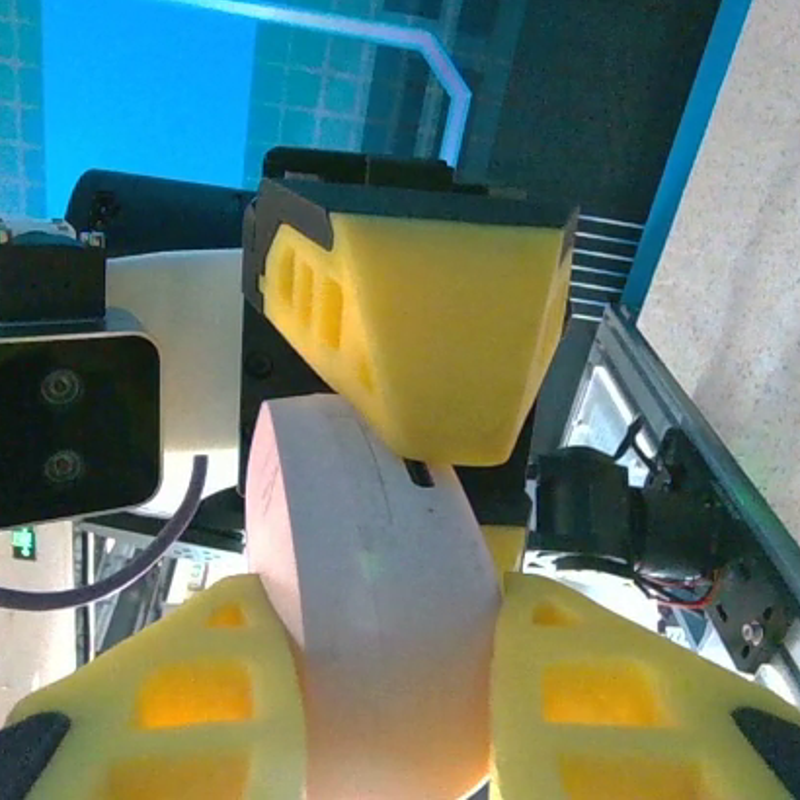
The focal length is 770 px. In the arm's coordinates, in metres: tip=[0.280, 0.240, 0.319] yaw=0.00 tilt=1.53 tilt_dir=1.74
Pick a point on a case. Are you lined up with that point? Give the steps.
Case: at (385, 625)
Where the gripper would land if lowered vertically: right of the picture
Error right in the picture ≈ 0.010 m (as if seen from straight overhead; perspective puts the point's pixel left of the landing spot)
Error up in the picture ≈ -0.007 m
Picture right, in the arm's axes = (cos(yaw), sin(yaw)) = (cos(0.00), sin(0.00)) = (1.000, 0.000)
Picture up, in the arm's axes = (-sin(yaw), cos(yaw)) = (0.000, 1.000)
Move = error right × picture right + error up × picture up = 0.010 × (1.000, 0.000) + (-0.007) × (0.000, 1.000) = (0.010, -0.007) m
New position = tip + move = (0.280, 0.240) + (0.010, -0.007) = (0.290, 0.233) m
Distance to move = √(0.010² + (-0.007)²) = 0.012 m
Lined up (within 0.02 m)? 0.012 < 0.02, so yes
